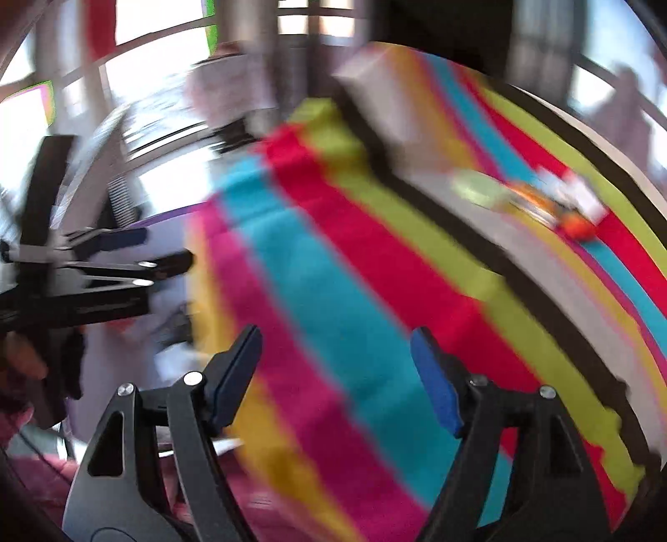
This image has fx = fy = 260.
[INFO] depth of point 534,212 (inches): 10.9
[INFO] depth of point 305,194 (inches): 11.2
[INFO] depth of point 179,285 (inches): 14.6
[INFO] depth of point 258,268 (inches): 8.4
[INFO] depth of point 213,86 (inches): 45.3
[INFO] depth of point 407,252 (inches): 9.0
